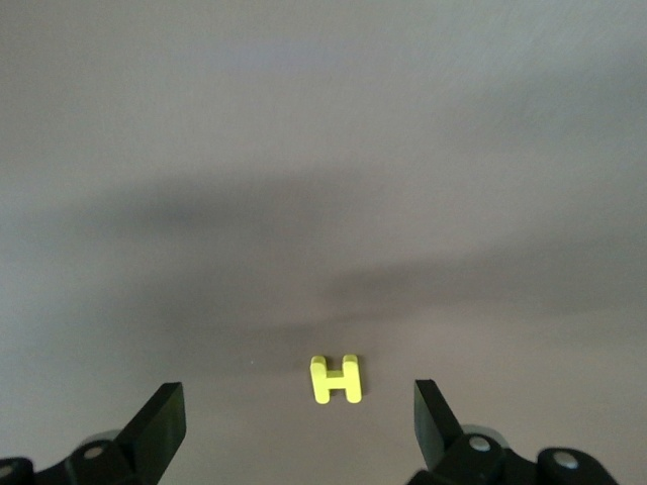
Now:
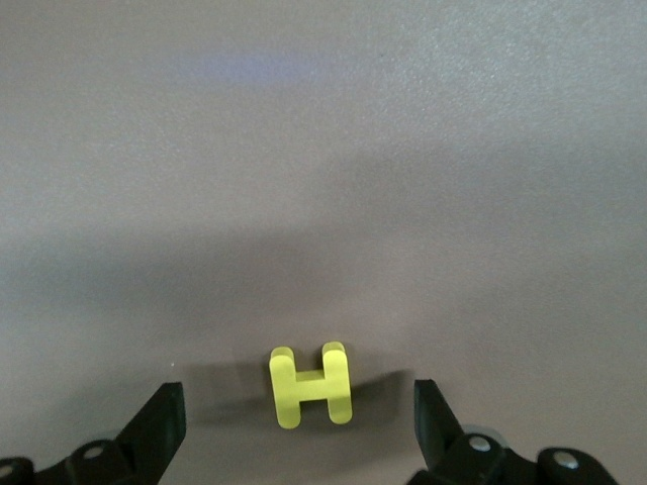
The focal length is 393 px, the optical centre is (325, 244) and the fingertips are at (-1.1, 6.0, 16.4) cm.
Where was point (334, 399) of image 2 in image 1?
[350, 389]
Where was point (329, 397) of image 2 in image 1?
[347, 387]
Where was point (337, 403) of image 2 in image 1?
[352, 391]
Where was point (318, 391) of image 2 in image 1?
[340, 383]
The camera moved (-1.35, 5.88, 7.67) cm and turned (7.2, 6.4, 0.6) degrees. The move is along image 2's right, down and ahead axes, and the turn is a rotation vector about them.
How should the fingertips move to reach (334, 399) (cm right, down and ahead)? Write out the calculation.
In image 1: (350, 389)
Lens distortion: small
With the camera's turn undone = (350, 389) rotated by (-7.2, -6.4, -0.6) degrees = (308, 448)
Shift in y = 448 - 399 = 49 px
Pixels from centre = 448 - 244 = 204 px
Depth = (focal length * move down - pixels from centre * move ahead) / shift = (393 * 5.88 - 204 * 7.67) / 49 = (2310.84 - 1564.68) / 49 = 746.16 / 49 = 15.2 cm
Right of the camera = (x - centre x) * depth / focal length = (334 - 325) * 15.2 / 393 = 0.3 cm
Down from the camera = (y - centre y) * depth / focal length = (399 - 244) * 15.2 / 393 = 6.0 cm
Offset = (right, down, depth) - fingertips = (0.3, 6.0, 15.2) - (-1.1, 6.0, 16.4) = (1.4, 0.0, -1.2) cm
Would closing now pinch that exact spot? yes
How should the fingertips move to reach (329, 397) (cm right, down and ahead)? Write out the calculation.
In image 1: (347, 387)
Lens distortion: small
With the camera's turn undone = (347, 387) rotated by (-7.2, -6.4, -0.6) degrees = (305, 446)
Shift in y = 446 - 397 = 49 px
Pixels from centre = 446 - 244 = 202 px
Depth = (focal length * move down - pixels from centre * move ahead) / shift = (393 * 5.88 - 202 * 7.67) / 49 = (2310.84 - 1549.34) / 49 = 761.5 / 49 = 15.5 cm
Right of the camera = (x - centre x) * depth / focal length = (329 - 325) * 15.5 / 393 = 0.2 cm
Down from the camera = (y - centre y) * depth / focal length = (397 - 244) * 15.5 / 393 = 6.0 cm
Offset = (right, down, depth) - fingertips = (0.2, 6.0, 15.5) - (-1.1, 6.0, 16.4) = (1.3, 0.0, -0.9) cm
Would closing now pinch that exact spot? yes
